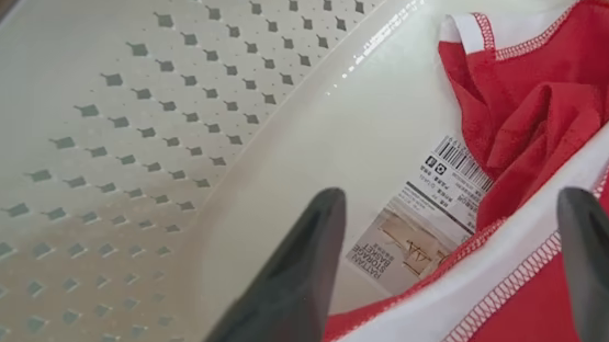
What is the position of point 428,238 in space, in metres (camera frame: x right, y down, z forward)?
(0.062, 0.034, 0.263)

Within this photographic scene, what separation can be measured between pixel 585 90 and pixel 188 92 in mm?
171

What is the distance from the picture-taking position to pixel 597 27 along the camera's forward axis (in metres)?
0.215

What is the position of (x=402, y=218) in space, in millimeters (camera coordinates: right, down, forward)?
(50, 24, 268)

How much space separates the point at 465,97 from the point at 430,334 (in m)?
0.139

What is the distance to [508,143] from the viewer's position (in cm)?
23.3

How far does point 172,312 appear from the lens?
0.900ft

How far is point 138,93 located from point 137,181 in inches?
1.76

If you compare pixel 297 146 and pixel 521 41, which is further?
pixel 297 146

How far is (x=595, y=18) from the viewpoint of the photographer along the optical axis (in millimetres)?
215

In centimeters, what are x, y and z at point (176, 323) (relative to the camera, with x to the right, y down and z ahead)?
(-5.8, 7.2, 27.1)

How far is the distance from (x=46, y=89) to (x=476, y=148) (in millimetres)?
174

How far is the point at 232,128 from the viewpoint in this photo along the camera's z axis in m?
0.277

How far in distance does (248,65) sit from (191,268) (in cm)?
10.6

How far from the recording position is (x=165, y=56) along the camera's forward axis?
221 millimetres

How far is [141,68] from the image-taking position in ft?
0.709

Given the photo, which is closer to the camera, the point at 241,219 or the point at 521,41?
the point at 521,41

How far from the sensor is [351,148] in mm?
280

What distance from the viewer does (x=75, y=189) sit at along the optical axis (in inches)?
8.84

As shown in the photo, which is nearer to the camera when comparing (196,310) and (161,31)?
(161,31)
